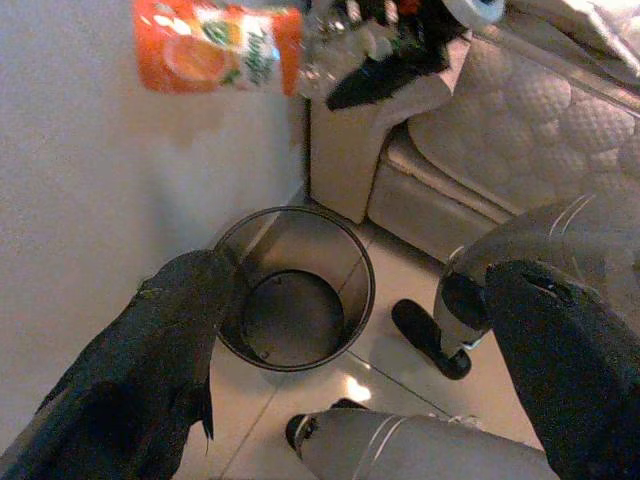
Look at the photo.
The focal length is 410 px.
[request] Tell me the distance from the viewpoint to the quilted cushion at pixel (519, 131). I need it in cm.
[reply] It's 52.8 centimeters away.
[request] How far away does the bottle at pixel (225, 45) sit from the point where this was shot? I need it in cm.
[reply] The bottle at pixel (225, 45) sits about 27.3 centimeters away.
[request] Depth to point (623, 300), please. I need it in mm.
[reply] 259 millimeters.
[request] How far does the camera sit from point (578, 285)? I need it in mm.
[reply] I'd estimate 82 millimeters.
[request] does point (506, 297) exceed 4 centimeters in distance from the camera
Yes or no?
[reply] Yes.
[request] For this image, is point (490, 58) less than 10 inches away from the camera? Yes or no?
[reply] No.
